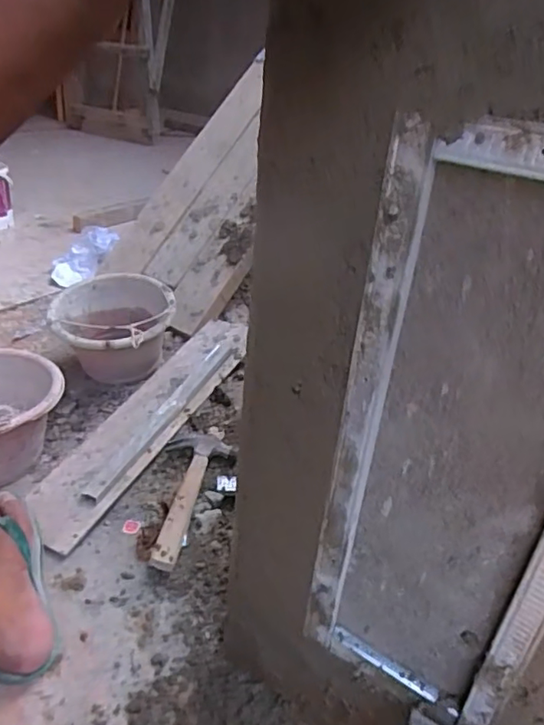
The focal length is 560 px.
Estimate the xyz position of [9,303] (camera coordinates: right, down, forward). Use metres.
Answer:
(-0.675, -0.151, 1.444)

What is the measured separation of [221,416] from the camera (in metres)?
1.04

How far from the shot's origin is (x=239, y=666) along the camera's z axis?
718mm

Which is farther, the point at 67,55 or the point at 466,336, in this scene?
the point at 466,336

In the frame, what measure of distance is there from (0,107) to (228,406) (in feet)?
2.71

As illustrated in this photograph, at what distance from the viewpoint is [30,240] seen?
1.86 m

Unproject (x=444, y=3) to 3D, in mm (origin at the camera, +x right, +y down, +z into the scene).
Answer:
(101, -210, 328)

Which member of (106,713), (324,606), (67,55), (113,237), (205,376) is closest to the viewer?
(67,55)

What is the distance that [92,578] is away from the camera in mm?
819

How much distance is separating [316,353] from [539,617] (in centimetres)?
27.3

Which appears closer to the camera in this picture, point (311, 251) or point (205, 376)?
point (311, 251)

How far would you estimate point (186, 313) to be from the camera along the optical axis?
1.31 metres

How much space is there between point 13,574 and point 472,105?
0.71 meters

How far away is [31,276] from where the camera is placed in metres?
1.58

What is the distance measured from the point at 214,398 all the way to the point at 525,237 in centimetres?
78.6

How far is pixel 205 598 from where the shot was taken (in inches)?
31.09

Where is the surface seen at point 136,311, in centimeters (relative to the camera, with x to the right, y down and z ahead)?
(-29.4, -11.1, 121.8)

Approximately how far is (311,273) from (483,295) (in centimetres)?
13.2

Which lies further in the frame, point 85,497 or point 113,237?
point 113,237

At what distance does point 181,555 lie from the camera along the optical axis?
0.84 m

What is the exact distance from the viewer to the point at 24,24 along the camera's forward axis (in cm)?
23.8

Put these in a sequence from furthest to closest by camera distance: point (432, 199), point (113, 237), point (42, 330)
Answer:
point (113, 237)
point (42, 330)
point (432, 199)

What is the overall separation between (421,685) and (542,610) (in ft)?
0.61
